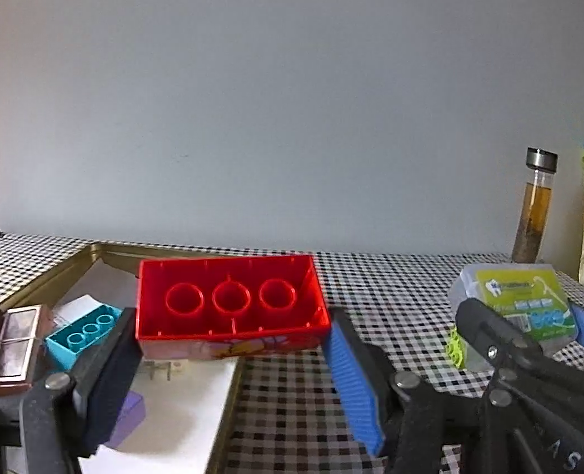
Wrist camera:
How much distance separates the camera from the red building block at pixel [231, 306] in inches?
4.4 inches.
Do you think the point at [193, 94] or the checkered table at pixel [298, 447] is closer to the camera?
The checkered table at pixel [298, 447].
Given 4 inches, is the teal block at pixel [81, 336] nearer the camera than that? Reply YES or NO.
NO.
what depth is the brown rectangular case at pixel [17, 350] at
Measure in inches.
6.5 inches.
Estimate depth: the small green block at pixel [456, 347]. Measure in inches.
11.1 inches.
